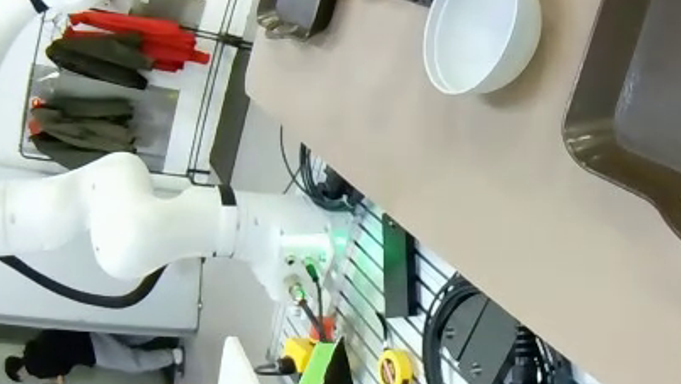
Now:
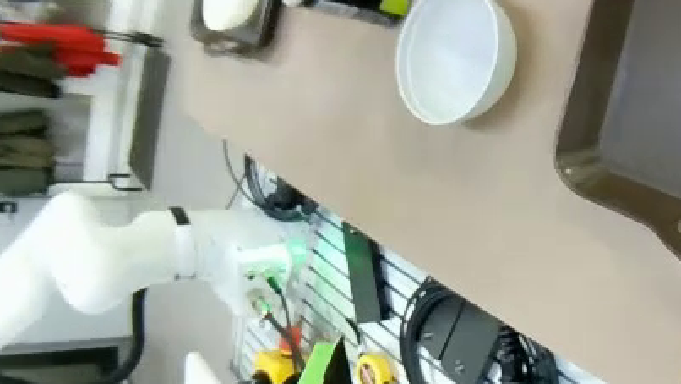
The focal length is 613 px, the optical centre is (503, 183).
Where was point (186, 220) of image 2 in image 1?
[233, 200]
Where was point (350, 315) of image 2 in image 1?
[380, 309]
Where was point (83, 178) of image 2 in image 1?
[162, 170]
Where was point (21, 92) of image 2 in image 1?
[107, 79]
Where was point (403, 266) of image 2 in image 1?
[435, 262]
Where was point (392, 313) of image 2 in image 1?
[420, 309]
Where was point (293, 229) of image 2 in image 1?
[338, 219]
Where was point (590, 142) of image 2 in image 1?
[601, 115]
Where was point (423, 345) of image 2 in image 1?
[444, 344]
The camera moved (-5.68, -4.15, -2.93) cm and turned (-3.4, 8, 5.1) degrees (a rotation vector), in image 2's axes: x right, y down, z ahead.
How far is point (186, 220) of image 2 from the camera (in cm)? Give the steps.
Match in image 1: (233, 200)
Lens distortion: too large to triangulate
Depth by eye ≈ 89.1 cm
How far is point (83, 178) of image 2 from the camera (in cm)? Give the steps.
Match in image 1: (162, 170)
Lens distortion: too large to triangulate
Depth by eye ≈ 353.6 cm
